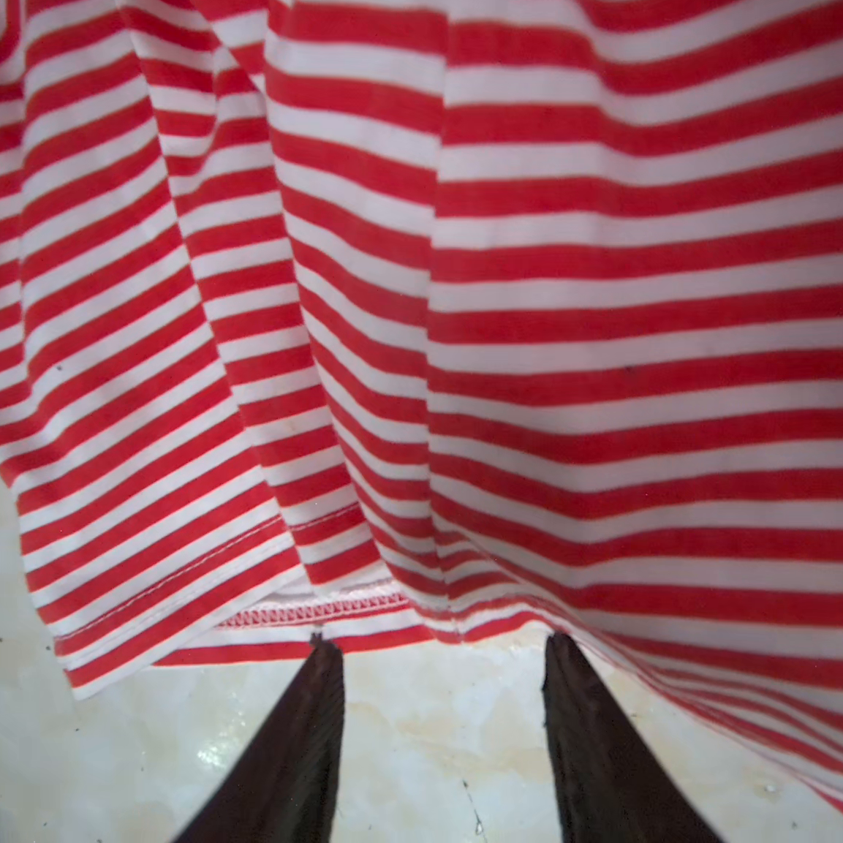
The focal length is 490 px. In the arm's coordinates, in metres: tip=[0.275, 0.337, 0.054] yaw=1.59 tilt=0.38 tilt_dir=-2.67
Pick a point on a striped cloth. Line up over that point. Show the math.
Striped cloth: pixel (312, 171)
Spot straight below the gripper: (458, 586)
Error right in the image ≈ -0.027 m
Error up in the image ≈ 0.089 m
Image right, in the arm's axes = (cos(yaw), sin(yaw)) = (cos(1.59), sin(1.59)) = (-0.019, 1.000)
Image up, in the arm's axes = (-sin(yaw), cos(yaw)) = (-1.000, -0.019)
Move = error right × image right + error up × image up = -0.027 × (-0.019, 1.000) + 0.089 × (-1.000, -0.019) = (-0.088, -0.029) m
Goal = tip + move = (0.275, 0.337) + (-0.088, -0.029) = (0.187, 0.308) m
Distance to move = √((-0.088)² + (-0.029)²) = 0.093 m
Already lined up (within 0.02 m)? 0.093 ≥ 0.02, so no
